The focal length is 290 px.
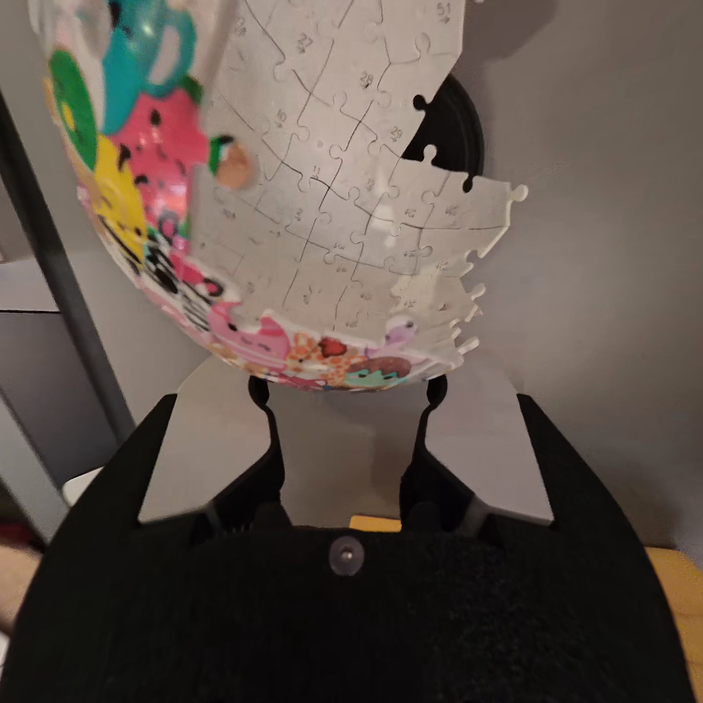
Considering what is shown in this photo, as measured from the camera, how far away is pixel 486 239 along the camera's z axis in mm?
123

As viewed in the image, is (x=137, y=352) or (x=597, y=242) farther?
(x=137, y=352)

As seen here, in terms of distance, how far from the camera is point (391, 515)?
0.260 meters

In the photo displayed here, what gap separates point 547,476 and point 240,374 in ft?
0.286

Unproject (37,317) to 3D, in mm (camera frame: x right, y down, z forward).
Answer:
(-229, -25, 215)

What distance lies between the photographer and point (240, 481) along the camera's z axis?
0.064m

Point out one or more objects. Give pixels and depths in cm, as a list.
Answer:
- half-built puzzle ball (342, 213): 13.8 cm

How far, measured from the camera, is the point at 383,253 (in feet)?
0.470

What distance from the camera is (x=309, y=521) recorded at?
0.277m

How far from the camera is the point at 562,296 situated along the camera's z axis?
168 mm

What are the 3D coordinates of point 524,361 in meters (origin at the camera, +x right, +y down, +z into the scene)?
(0.109, 0.006, 0.186)

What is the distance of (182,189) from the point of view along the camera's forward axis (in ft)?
0.129

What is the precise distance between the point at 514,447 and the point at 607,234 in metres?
0.149

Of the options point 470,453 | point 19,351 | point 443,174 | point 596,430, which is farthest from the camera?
point 19,351

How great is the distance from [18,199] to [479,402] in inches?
10.97

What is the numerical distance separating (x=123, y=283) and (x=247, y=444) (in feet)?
0.616

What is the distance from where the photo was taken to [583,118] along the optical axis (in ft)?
0.442

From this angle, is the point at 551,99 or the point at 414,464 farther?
the point at 551,99
